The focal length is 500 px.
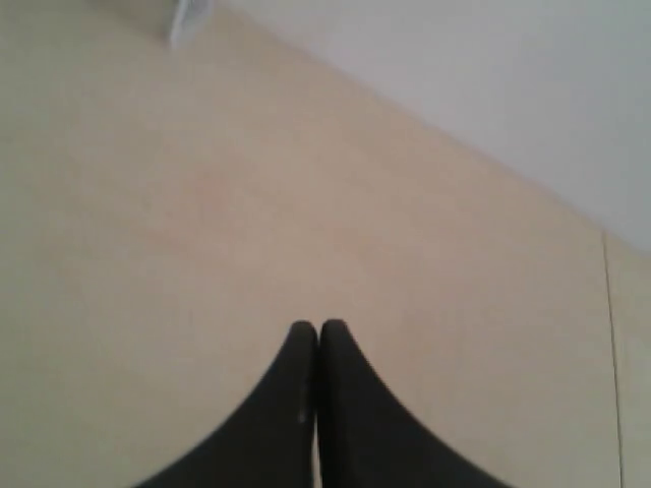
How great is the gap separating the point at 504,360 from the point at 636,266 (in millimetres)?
321

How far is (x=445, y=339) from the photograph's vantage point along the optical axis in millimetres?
460

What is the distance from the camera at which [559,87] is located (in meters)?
0.544

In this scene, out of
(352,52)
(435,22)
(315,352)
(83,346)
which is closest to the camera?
(315,352)

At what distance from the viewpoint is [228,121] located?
1.620 ft

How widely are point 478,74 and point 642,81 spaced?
0.522ft

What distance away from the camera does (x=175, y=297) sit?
36.8 centimetres

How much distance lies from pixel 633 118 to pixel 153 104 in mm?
496

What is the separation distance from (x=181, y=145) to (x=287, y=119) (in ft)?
0.421

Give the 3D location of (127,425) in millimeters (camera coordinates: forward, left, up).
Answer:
(310, 120, -123)

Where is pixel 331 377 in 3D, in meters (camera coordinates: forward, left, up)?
(0.091, -0.001, -0.028)

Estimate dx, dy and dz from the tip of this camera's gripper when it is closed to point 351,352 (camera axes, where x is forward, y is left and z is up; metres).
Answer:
(-0.021, -0.006, 0.007)

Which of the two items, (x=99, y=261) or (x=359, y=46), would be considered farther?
(x=359, y=46)

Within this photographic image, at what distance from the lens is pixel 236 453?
6.6 centimetres

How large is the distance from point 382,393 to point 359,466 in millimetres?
22

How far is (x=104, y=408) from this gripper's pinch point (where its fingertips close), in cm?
24.5

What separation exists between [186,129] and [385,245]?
218mm

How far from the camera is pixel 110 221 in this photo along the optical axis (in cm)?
37.9

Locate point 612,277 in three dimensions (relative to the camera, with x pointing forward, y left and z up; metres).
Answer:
(0.636, -0.362, -0.067)

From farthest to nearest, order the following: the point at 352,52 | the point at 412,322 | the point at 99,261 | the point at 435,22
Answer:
the point at 352,52 → the point at 435,22 → the point at 412,322 → the point at 99,261

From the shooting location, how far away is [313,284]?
428mm

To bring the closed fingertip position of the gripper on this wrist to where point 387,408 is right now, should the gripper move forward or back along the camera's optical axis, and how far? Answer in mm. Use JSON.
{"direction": "back", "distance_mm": 41}

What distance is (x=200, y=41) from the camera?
21.50 inches

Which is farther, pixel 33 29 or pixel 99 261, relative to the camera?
pixel 33 29

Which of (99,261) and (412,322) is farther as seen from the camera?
(412,322)

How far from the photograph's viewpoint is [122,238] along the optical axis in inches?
14.77

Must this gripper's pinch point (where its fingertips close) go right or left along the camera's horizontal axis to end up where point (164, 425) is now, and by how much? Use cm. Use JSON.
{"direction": "left", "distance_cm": 10.0}
